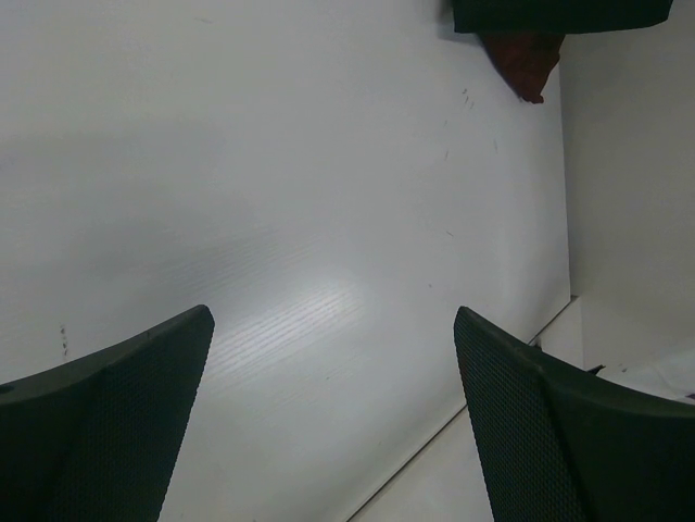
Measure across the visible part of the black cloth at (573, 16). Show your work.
Actual span ~ 22.1 cm
Endpoints: (454, 16), (667, 16)
Span in the image = 667 - 454 = 213 px
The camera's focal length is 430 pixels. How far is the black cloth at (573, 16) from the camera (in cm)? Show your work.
Distance = focal length * actual span / span in the image = 430 * 22.1 / 213 = 44.6 cm
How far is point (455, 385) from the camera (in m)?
0.570
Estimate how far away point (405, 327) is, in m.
0.488
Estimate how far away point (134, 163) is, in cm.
28.0
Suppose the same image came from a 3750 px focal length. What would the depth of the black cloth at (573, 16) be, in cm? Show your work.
Distance = focal length * actual span / span in the image = 3750 * 22.1 / 213 = 389.1 cm
